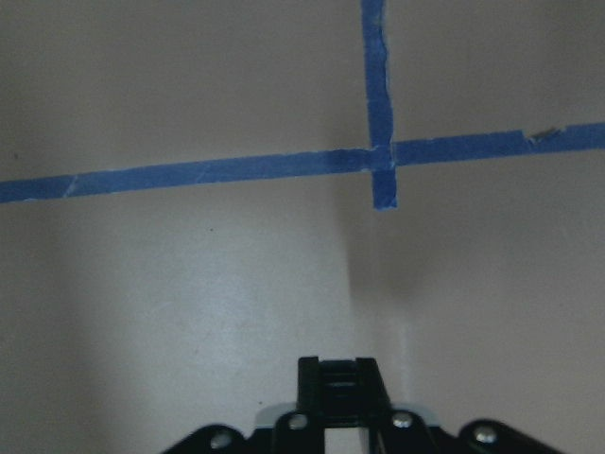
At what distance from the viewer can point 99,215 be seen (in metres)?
0.200

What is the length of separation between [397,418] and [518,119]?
125 millimetres

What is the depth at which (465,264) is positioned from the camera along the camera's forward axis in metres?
0.186

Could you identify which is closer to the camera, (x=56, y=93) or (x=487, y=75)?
(x=487, y=75)

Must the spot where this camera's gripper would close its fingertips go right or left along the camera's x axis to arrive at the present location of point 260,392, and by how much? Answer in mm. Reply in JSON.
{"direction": "left", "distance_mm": 33}

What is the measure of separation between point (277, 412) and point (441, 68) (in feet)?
0.549

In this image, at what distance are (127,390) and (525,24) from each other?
9.39 inches

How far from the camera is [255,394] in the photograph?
0.210m

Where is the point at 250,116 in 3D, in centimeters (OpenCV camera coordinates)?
(-2.2, -4.6, 18.4)

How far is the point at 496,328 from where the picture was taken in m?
0.190

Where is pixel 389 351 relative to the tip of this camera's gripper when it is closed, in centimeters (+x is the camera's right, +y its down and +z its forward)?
(2.7, -0.2, 3.8)

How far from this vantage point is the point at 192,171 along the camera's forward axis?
0.191 metres

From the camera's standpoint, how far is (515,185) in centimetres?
17.7

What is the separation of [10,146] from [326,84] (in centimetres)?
14.5

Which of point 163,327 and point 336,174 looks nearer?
point 336,174

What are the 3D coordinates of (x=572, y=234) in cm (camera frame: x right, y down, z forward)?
(10.9, 0.3, 17.9)

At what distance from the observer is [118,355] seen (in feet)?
0.703

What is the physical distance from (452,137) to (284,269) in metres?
0.090

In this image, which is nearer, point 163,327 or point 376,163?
point 376,163

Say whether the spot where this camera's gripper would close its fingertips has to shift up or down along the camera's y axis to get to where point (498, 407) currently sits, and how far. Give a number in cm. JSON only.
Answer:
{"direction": "down", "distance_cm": 2.3}

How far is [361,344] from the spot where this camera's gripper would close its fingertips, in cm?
4.1

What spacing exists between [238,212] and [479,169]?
0.102 meters

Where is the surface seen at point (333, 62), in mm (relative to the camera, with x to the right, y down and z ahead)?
(11, -66, 176)

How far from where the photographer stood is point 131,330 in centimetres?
21.1

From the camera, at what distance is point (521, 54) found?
16.8 cm
